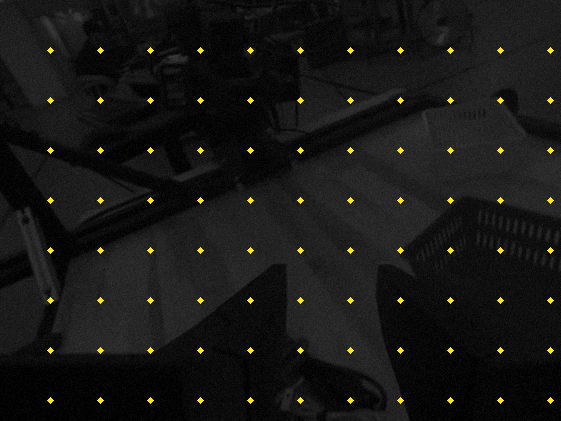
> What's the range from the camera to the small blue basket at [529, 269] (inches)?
14.1
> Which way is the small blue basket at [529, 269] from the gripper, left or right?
right
